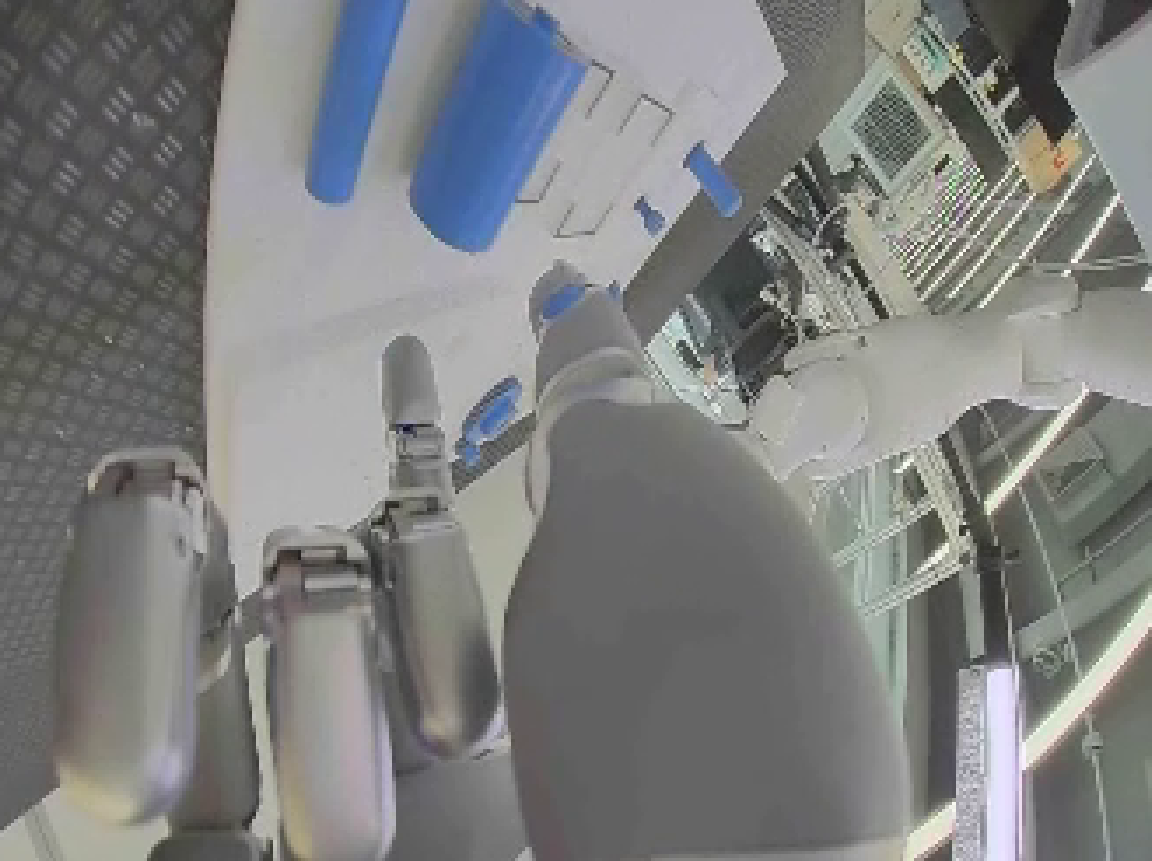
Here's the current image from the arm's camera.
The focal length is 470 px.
(1) what length is the blue cylinder at pixel [516, 75]
(Unit: centimeters) Roughly is fine.
Solution: 7
(2) What's the camera depth reading for the blue cylinder at pixel [516, 75], in centimeters? Roughly is fine.
Solution: 11
